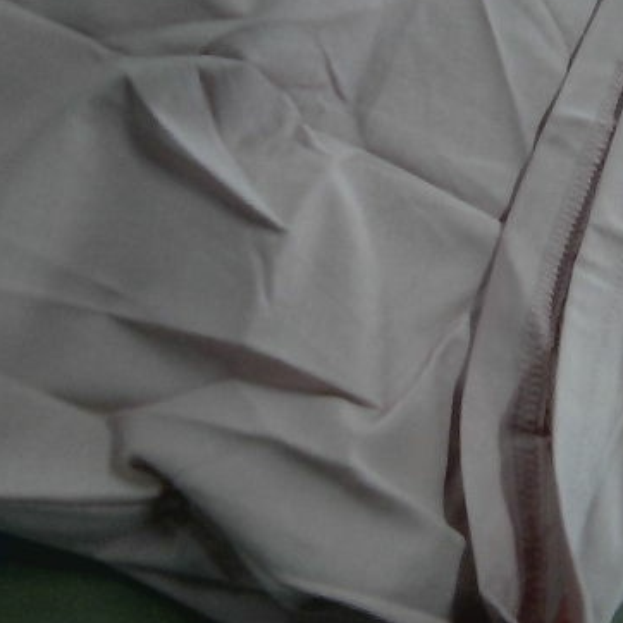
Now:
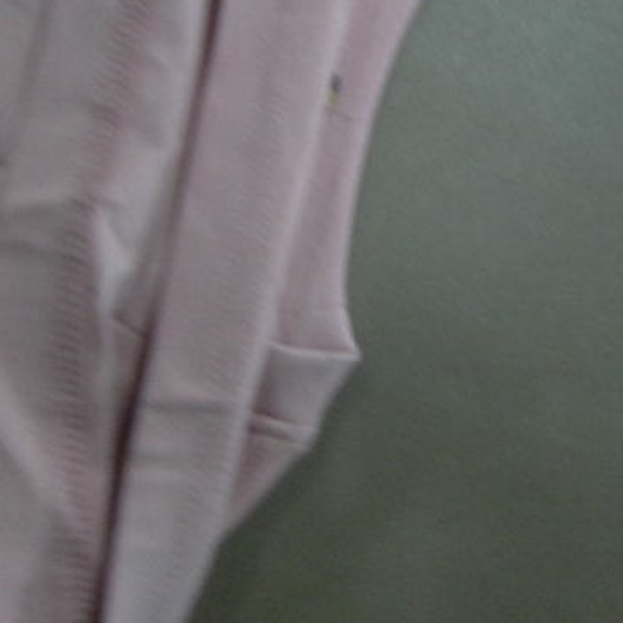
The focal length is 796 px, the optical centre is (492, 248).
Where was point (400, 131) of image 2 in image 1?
out of view
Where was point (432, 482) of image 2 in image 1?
out of view
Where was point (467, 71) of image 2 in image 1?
out of view
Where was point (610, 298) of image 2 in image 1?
out of view
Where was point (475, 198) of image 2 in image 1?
out of view
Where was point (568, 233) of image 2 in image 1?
out of view
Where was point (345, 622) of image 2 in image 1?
out of view
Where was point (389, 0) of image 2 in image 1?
out of view
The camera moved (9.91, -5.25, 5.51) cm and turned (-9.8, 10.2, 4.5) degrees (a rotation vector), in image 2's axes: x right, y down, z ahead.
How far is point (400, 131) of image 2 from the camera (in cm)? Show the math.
Match in image 1: out of view, so can't triangulate
Depth by eye ~ 20.9 cm
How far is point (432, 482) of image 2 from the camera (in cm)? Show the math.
Match in image 1: out of view, so can't triangulate
Depth by eye ~ 19.7 cm
